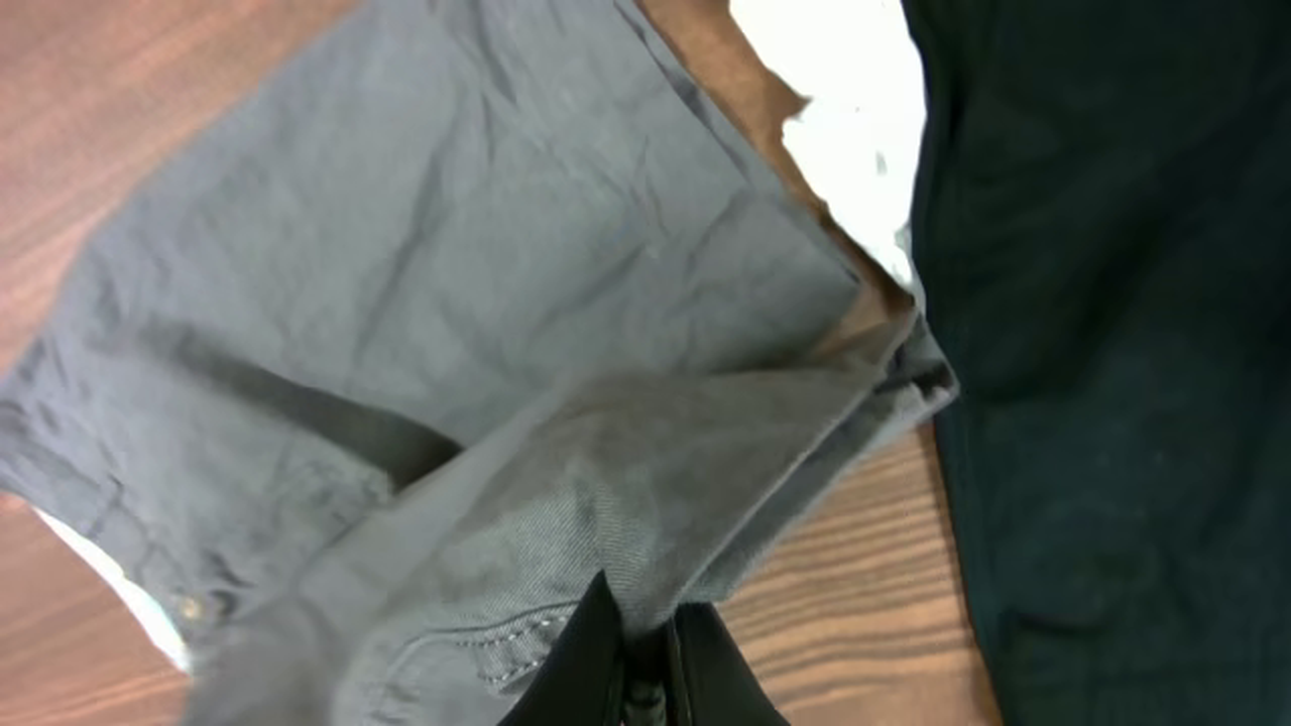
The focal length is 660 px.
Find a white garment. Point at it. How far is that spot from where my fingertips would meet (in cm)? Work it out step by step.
Where the fingertips would meet: pixel (637, 601), depth ≈ 9.5 cm
White garment: pixel (836, 47), depth ≈ 28.3 cm
Ahead = object depth - fingertip depth = 28.3 - 9.5 = 18.8 cm
Right of the fingertips ≈ 8.6 cm
Down from the fingertips ≈ -17.1 cm
Total distance = sqrt(ahead^2 + right^2 + down^2) = sqrt(18.8^2 + 8.6^2 + (-17.1)^2) = 26.8 cm
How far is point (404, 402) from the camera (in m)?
0.39
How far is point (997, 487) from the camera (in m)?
0.32
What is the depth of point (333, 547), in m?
0.40
